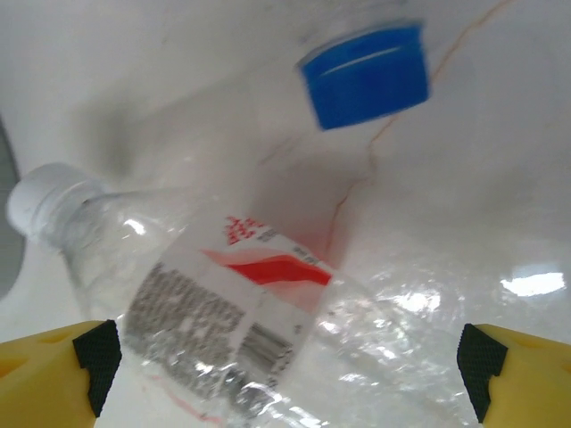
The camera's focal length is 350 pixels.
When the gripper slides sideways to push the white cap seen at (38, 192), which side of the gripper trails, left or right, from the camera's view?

right

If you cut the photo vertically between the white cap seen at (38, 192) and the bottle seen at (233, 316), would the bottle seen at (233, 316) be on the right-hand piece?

yes

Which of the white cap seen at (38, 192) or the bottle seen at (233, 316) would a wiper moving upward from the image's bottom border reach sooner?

the bottle

